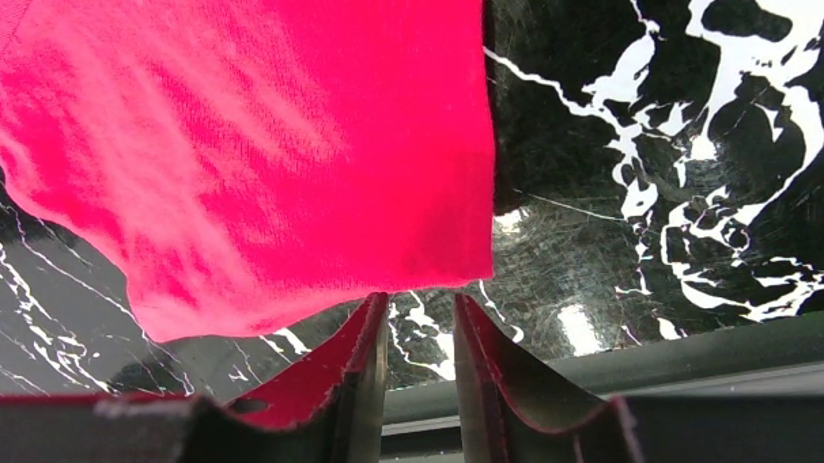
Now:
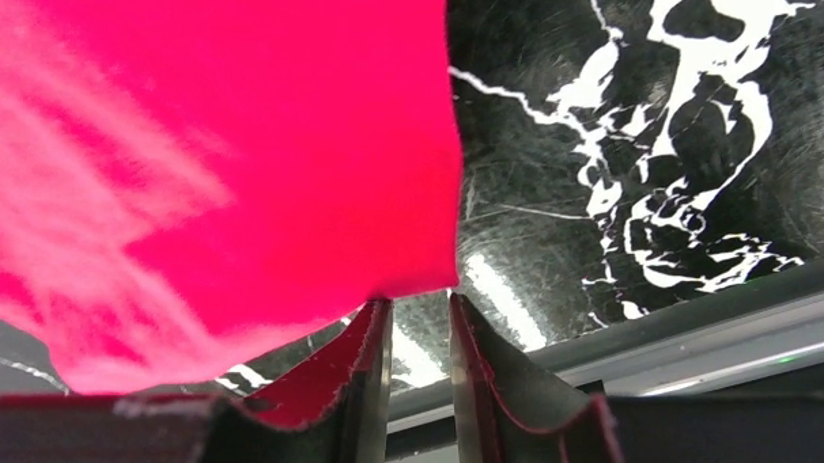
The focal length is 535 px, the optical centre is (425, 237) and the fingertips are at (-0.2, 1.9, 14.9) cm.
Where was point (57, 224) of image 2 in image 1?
[148, 171]
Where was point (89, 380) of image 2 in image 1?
[152, 316]
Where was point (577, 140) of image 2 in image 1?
[612, 135]
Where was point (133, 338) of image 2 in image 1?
[191, 283]
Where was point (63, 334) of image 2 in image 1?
[139, 271]
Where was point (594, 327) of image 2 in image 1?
[628, 343]
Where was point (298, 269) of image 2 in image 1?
[341, 235]
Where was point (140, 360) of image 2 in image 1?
[193, 303]
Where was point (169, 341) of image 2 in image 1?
[218, 290]
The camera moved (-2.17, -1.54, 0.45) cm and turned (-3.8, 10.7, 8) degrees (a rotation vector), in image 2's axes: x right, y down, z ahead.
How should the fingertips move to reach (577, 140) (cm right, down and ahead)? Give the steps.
Same point in image 1: (612, 135)
Lens distortion: small
Without the rotation = (612, 135) rotated by (3.8, -10.7, -8) degrees = (490, 85)
Parallax in x = 490 - 577 = -87 px
Pixels from centre = 490 - 425 = 65 px
Depth = (focal length * move right - pixels from centre * move ahead) / parallax = (535 * (-2.17) - 65 * 0.45) / (-87) = (-1160.95 - 29.25) / (-87) = -1190.2 / (-87) = 13.7 cm
Right of the camera = (x - centre x) * depth / focal length = (577 - 425) * 13.7 / 535 = 3.9 cm
Down from the camera = (y - centre y) * depth / focal length = (140 - 237) * 13.7 / 535 = -2.5 cm
Offset = (right, down, depth) - fingertips = (3.9, -2.5, 13.7) - (-0.2, 1.9, 14.9) = (4.1, -4.4, -1.2) cm
Between the fingers? no
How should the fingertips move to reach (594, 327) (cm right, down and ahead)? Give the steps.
Same point in image 1: (628, 343)
Lens distortion: small
Without the rotation = (628, 343) rotated by (3.8, -10.7, -8) degrees = (528, 281)
Parallax in x = 528 - 594 = -66 px
Pixels from centre = 528 - 425 = 103 px
Depth = (focal length * move right - pixels from centre * move ahead) / parallax = (535 * (-2.17) - 103 * 0.45) / (-66) = (-1160.95 - 46.35) / (-66) = -1207.3 / (-66) = 18.3 cm
Right of the camera = (x - centre x) * depth / focal length = (594 - 425) * 18.3 / 535 = 5.8 cm
Down from the camera = (y - centre y) * depth / focal length = (327 - 237) * 18.3 / 535 = 3.1 cm
Offset = (right, down, depth) - fingertips = (5.8, 3.1, 18.3) - (-0.2, 1.9, 14.9) = (6.0, 1.2, 3.4) cm
Between the fingers? no
